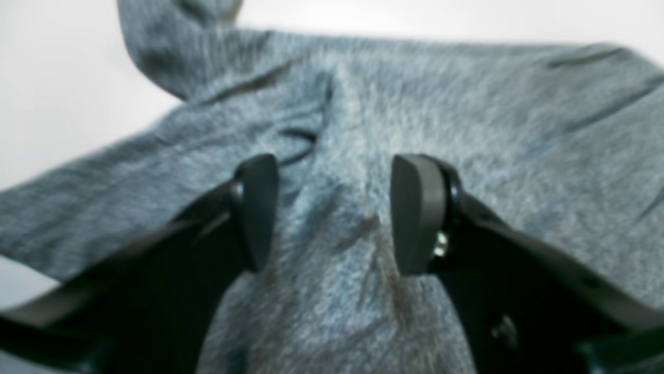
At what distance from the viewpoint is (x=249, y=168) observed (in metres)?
0.09

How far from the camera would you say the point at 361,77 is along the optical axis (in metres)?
0.19

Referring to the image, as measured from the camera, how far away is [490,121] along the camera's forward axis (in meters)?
0.20

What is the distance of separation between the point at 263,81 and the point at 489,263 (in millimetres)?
167

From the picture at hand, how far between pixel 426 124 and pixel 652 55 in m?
0.19

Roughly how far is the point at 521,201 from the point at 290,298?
0.538 feet

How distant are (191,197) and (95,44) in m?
0.12

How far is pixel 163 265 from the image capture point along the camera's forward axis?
6.1 centimetres

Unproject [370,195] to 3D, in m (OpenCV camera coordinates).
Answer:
(0.021, 0.003, 0.176)

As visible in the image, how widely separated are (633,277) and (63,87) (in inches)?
15.73

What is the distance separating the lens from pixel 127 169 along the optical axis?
0.18 meters

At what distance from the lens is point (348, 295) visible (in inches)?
6.38

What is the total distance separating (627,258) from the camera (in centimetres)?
18.9

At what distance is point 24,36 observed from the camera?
0.18m

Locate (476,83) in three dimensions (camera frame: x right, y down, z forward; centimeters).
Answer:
(9.7, -7.4, 19.6)

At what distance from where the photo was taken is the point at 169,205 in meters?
0.17

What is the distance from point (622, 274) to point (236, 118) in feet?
0.91

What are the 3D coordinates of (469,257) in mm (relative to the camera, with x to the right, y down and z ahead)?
(37, 19, 78)
